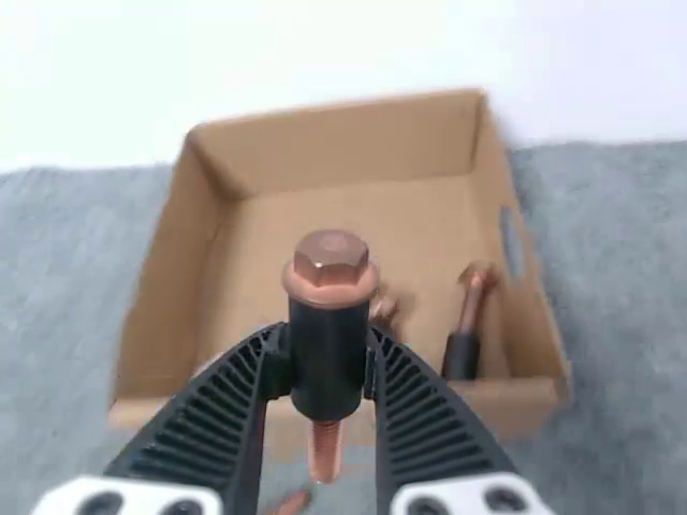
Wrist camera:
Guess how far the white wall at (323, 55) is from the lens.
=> 0.325 m, roughly.
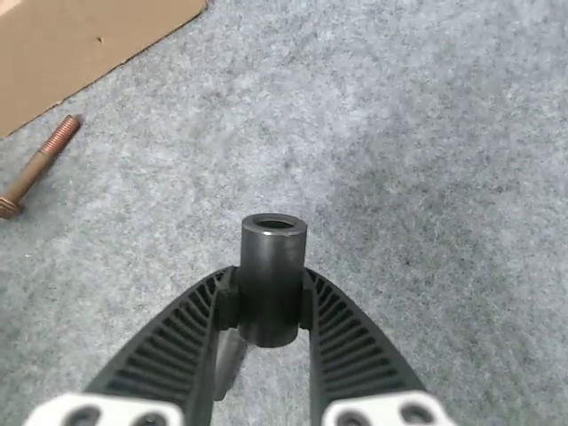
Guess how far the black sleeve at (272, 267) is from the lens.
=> 0.118 m, roughly.
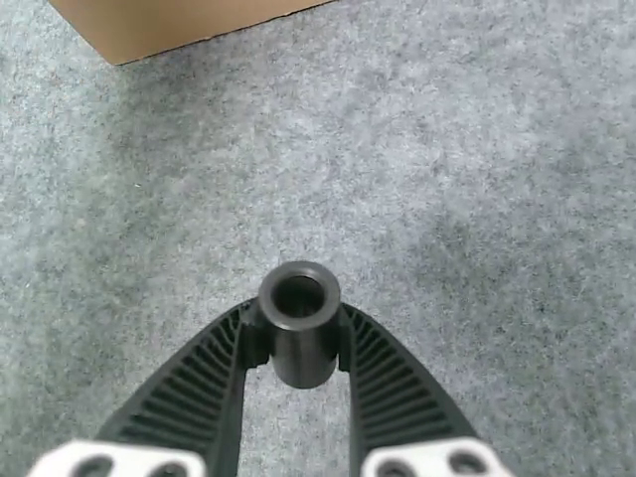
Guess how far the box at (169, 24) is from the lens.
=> 0.266 m, roughly.
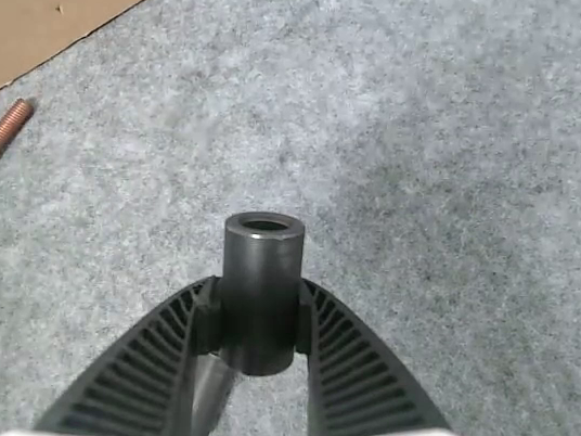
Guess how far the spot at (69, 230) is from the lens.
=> 0.239 m, roughly.
